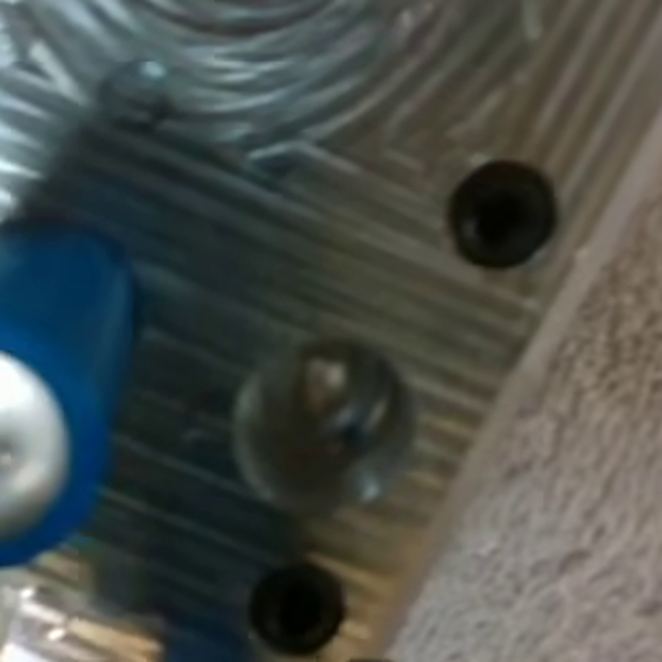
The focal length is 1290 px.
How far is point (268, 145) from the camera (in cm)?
12.6
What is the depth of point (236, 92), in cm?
12.4
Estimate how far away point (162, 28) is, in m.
0.123
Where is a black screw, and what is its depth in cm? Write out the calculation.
Pixel: (501, 208)
Edges: (450, 215), (556, 215)
Span in pixels = 556 − 450 = 106 px
Actual span ≈ 1.0 cm
Distance = focal length × actual span / span in pixels = 1290 × 1.0 / 106 = 12.2 cm
